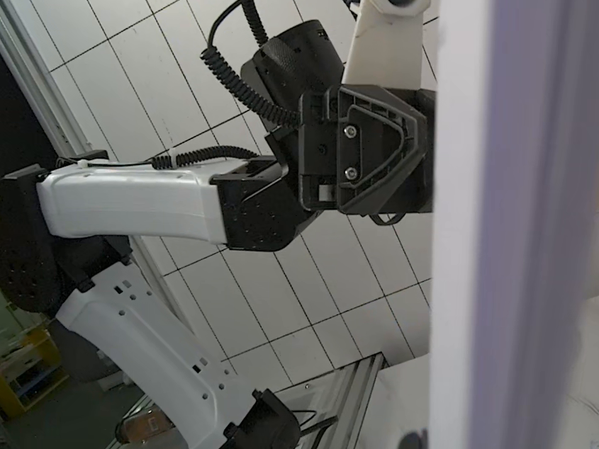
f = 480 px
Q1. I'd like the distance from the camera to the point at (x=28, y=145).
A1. ~927 mm.

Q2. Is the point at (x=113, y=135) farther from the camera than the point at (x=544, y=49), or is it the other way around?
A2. The point at (x=113, y=135).

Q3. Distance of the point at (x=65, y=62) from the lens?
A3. ~805 mm.

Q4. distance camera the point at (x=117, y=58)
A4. ~776 mm.

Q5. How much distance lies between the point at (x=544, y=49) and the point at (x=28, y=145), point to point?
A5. ~996 mm.

